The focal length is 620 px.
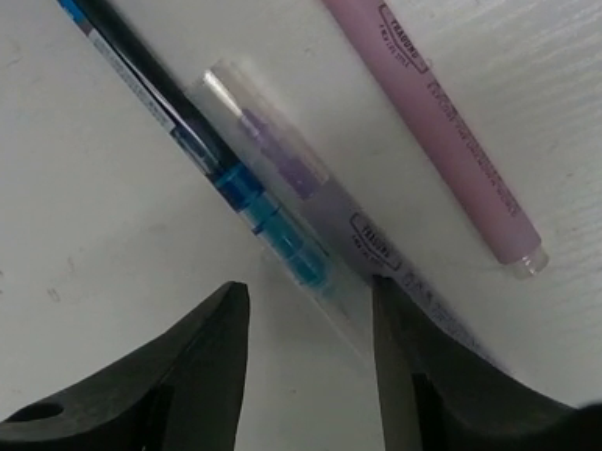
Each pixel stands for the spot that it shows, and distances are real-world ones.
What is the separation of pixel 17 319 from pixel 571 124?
171 mm

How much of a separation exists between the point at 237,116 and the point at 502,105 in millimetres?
63

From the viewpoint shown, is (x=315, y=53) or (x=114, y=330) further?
(x=114, y=330)

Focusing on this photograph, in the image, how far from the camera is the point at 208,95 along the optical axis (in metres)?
0.153

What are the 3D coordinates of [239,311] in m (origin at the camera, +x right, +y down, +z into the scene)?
(-0.013, 0.018, 0.131)

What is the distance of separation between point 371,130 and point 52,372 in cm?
13.1

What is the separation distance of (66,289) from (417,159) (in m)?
0.112

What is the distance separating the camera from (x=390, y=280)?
0.464ft

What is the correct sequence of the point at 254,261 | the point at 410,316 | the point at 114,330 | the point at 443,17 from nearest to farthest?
the point at 410,316, the point at 443,17, the point at 254,261, the point at 114,330

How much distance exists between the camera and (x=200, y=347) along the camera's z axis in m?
0.101

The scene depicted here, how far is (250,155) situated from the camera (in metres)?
0.155

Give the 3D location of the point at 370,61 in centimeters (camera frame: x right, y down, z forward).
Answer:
(1.6, -3.7, 13.7)

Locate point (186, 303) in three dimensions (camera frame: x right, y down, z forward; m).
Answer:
(-0.033, 0.022, 0.180)

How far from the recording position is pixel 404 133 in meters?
0.148

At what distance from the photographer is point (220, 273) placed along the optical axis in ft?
0.571

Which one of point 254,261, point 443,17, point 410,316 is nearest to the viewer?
point 410,316

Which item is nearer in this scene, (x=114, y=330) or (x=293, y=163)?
(x=293, y=163)

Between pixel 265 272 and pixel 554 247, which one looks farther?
pixel 265 272

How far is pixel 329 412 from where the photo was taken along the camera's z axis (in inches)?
7.18

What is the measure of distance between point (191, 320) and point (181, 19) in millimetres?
77

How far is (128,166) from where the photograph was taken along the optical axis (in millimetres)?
169

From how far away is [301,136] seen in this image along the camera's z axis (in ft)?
0.497
